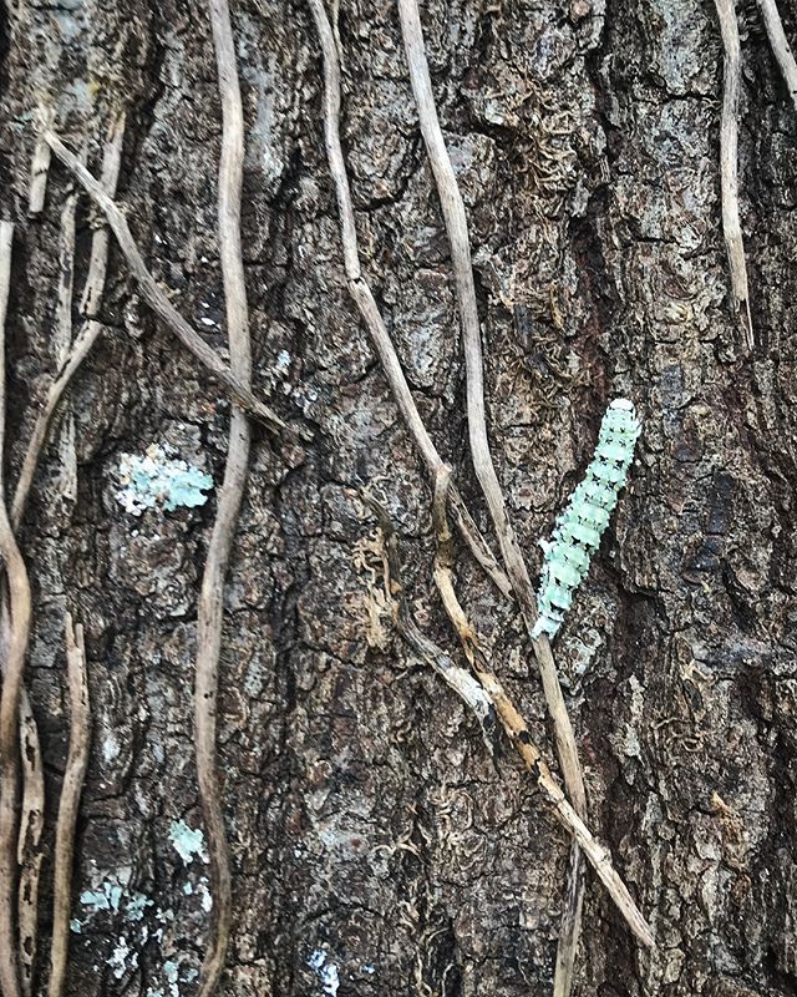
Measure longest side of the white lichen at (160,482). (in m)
0.016 metres
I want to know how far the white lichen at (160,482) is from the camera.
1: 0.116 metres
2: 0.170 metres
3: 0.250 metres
3
